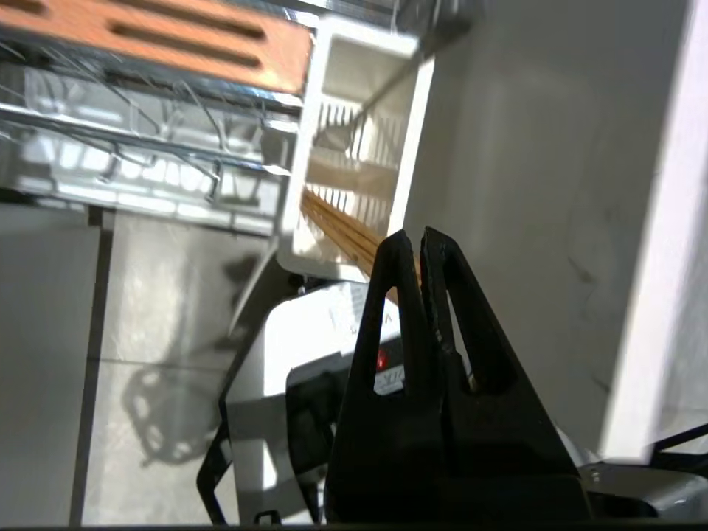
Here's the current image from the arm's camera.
How far is the surface at (160, 23) from where the picture was taken (millimeters)? Number only.

336

Give the depth of the surface at (280, 46) relative to the camera. I need it in millimeters. Number only.

349

How far is the surface at (257, 55) from the surface at (160, 23) (millimeters)? Number only.

66

What is the depth value of the surface at (257, 55) (millimeters)? Number only.

349

What's the camera depth reading for the surface at (283, 33) (millimeters)? Number only.

347

